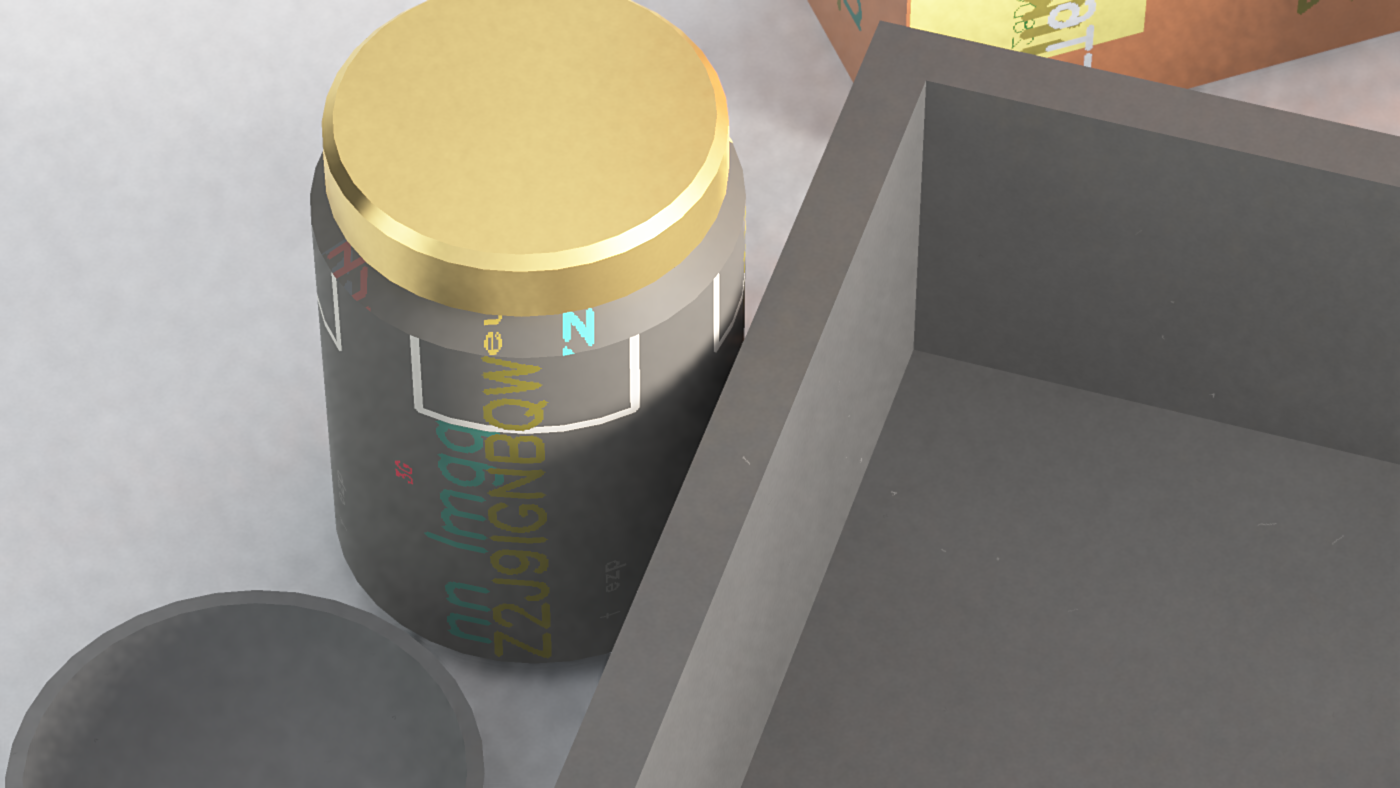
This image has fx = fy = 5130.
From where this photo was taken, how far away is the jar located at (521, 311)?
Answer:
About 85.2 cm.
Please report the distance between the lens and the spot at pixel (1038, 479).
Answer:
Somewhere near 95.1 cm.
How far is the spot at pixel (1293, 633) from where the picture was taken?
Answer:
The spot at pixel (1293, 633) sits about 92.7 cm away.
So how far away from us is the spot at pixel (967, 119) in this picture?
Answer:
The depth is 92.2 cm.
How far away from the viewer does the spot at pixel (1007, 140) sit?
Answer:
The camera is 92.3 cm from the spot at pixel (1007, 140).
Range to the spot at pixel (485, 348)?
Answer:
85.7 cm.
